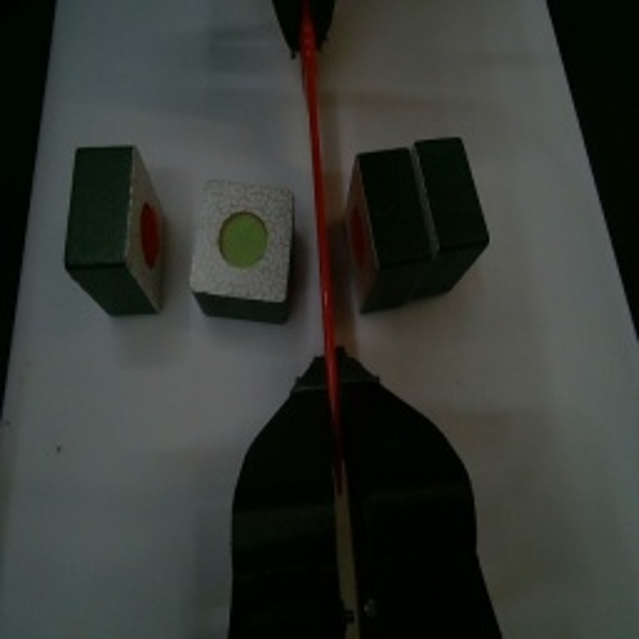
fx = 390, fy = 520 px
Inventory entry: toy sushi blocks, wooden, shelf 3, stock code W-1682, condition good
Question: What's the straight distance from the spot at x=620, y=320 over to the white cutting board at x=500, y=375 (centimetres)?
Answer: 5.3 cm

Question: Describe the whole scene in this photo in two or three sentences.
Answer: Several dark green blocks with speckled white faces, looking like toy sushi rolls, sit on a pale surface in dim light. A thin red strip runs down the middle of the view between them. Black gripper parts show at the top and bottom edges.

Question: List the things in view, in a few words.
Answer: Green-and-white blocks, red strip, black gripper, white surface

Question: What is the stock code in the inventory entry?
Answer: W-1682

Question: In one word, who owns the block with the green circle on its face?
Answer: Unknown

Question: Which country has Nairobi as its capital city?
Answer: Nairobi is the capital of Kenya.

